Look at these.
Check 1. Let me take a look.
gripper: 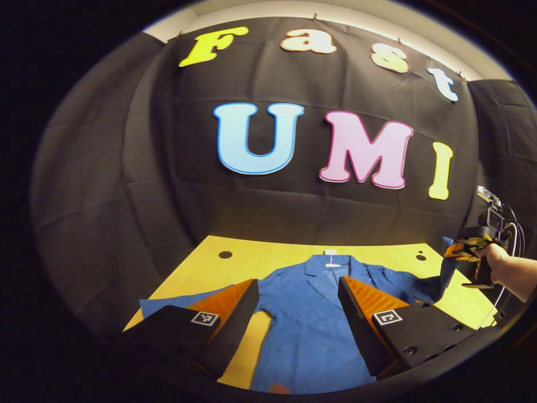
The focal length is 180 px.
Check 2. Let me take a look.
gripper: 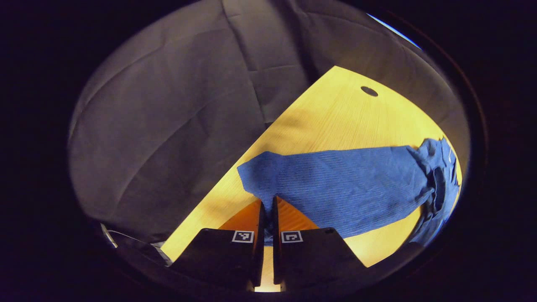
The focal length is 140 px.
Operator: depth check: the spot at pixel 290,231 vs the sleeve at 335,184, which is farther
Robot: The sleeve at 335,184.
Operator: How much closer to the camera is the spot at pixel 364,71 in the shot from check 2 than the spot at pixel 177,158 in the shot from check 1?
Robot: 42.1 centimeters.
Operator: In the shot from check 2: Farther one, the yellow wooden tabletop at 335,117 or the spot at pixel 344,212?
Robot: The yellow wooden tabletop at 335,117.
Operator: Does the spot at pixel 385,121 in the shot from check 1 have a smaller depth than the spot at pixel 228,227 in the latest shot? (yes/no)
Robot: No.
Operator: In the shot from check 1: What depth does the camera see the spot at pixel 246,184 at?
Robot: ~68.3 centimeters.
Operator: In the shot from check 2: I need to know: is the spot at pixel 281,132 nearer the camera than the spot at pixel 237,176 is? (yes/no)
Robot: No.
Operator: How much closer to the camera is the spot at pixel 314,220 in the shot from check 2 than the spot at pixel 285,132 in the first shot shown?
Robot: 48.4 centimeters.
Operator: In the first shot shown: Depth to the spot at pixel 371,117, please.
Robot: ~53.7 centimeters.
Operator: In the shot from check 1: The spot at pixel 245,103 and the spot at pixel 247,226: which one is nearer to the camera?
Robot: The spot at pixel 245,103.
